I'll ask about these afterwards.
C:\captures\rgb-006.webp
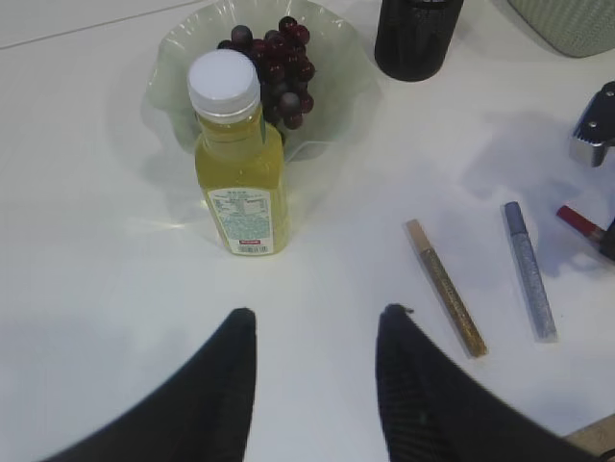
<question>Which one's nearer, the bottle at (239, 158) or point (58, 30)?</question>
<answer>the bottle at (239, 158)</answer>
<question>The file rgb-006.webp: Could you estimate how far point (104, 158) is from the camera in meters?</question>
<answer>approximately 0.482 m</answer>
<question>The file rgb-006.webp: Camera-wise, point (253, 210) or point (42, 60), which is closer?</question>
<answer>point (253, 210)</answer>
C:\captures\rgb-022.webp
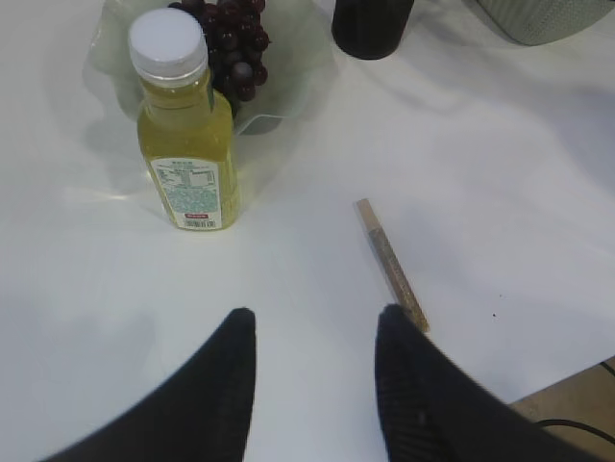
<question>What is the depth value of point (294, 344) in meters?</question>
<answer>approximately 0.390 m</answer>
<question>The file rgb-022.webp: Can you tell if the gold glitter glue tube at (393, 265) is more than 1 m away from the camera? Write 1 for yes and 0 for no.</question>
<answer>0</answer>
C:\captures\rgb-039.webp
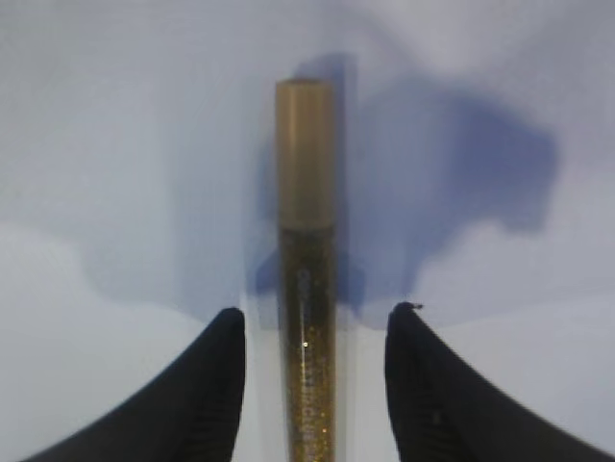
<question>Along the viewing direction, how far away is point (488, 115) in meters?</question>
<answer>approximately 0.108 m</answer>
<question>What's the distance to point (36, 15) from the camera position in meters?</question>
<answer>approximately 0.102 m</answer>
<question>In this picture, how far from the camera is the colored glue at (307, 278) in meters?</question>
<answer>approximately 0.115 m</answer>
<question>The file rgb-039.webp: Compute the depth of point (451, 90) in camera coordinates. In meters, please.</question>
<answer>approximately 0.106 m</answer>
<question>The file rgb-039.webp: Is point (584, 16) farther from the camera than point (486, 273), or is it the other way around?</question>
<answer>point (486, 273)</answer>
